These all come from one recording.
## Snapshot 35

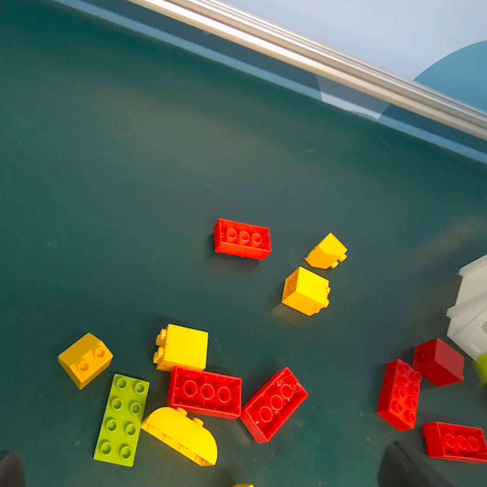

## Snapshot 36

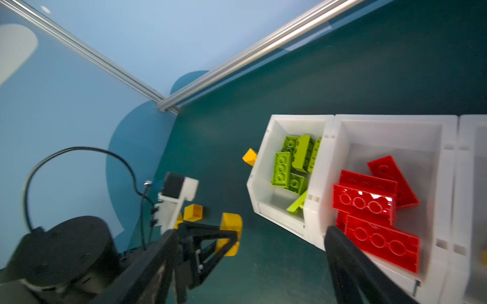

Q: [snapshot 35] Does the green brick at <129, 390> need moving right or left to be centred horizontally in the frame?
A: right
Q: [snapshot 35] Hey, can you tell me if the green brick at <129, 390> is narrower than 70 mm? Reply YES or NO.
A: YES
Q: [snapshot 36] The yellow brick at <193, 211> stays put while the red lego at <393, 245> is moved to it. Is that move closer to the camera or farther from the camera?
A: farther
